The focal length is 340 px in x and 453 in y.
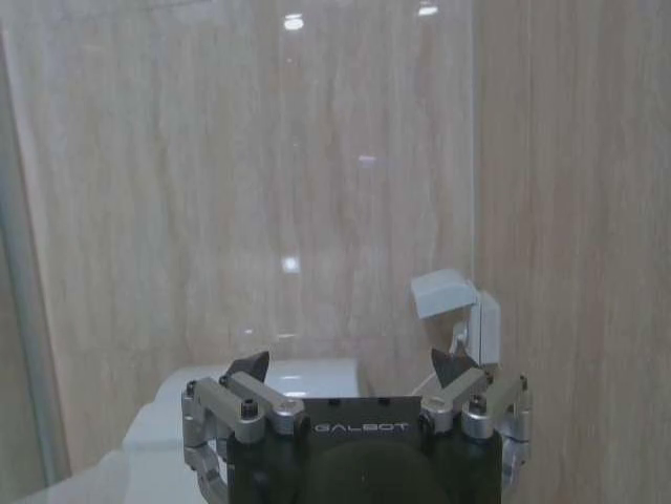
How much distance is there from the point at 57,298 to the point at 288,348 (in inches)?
23.59

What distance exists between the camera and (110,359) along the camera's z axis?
86.7cm

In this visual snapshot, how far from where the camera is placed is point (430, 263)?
78.7 cm

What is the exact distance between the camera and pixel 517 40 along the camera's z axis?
1.781 feet

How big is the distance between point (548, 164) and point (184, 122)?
725 mm

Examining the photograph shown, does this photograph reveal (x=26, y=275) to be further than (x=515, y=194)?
Yes

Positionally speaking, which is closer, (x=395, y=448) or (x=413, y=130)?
(x=395, y=448)

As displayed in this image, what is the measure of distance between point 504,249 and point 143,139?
2.613 feet

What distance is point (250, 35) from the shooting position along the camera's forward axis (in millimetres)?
744

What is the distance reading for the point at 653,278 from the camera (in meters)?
0.312

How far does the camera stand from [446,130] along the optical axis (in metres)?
0.748

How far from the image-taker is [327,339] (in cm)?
82.4

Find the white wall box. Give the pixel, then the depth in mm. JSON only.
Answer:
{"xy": [490, 328], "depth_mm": 645}

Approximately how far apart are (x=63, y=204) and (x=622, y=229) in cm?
107.6

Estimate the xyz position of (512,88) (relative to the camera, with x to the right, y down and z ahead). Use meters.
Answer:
(0.286, -0.209, 0.564)

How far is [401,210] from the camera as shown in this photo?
2.542ft

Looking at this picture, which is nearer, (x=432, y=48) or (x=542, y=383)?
(x=542, y=383)

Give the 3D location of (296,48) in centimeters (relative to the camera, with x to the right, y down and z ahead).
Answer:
(-9.5, -33.9, 74.1)
